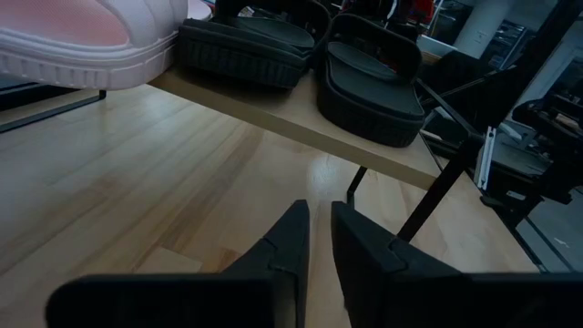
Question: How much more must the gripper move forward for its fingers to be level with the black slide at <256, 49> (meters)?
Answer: 0.122 m

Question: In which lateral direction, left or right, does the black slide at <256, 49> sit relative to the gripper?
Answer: left

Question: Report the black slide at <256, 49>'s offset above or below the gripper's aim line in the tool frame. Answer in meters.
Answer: 0.062 m up

